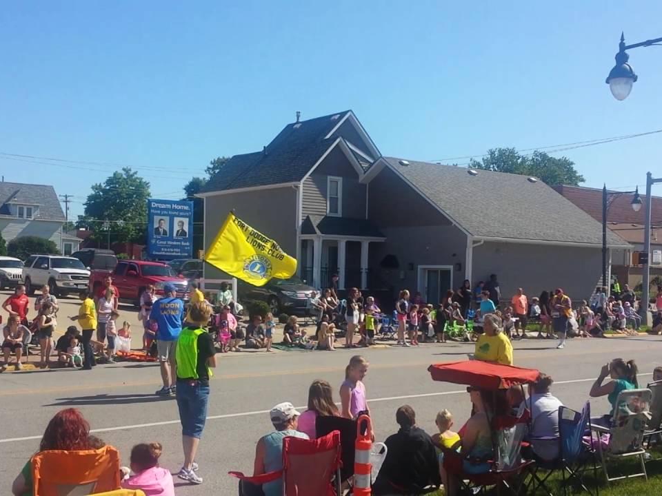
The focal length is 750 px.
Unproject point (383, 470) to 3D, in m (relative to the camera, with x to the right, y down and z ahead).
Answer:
(0.42, 1.78, 6.01)

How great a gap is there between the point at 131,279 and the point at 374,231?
11126 mm

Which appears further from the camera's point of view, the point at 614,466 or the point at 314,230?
the point at 314,230

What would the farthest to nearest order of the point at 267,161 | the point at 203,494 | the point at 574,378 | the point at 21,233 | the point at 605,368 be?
the point at 21,233, the point at 267,161, the point at 574,378, the point at 605,368, the point at 203,494

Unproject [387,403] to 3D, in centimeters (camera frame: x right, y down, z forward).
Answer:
(88, 240, 1161)

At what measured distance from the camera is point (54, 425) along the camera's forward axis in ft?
15.8

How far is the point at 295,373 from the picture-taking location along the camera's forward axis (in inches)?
604

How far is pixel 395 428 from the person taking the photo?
9.64 m

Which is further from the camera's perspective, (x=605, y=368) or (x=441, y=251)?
(x=441, y=251)

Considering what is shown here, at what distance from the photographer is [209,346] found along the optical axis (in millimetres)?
7519

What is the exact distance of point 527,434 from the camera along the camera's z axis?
685cm

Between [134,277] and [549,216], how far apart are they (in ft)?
65.1

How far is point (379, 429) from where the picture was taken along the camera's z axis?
958cm

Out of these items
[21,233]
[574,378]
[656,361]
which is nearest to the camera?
[574,378]

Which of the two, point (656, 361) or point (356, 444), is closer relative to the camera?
point (356, 444)

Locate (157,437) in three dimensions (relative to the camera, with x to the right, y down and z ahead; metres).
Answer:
(-2.07, 2.27, 8.88)

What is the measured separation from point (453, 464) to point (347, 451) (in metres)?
1.02

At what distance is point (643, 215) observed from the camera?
211 feet

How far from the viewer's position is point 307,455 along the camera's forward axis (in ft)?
17.5

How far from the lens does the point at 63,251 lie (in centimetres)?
7062

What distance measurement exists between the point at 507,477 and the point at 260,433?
12.6 feet

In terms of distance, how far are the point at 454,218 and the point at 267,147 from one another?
11.7 metres

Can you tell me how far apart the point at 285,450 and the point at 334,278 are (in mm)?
21600
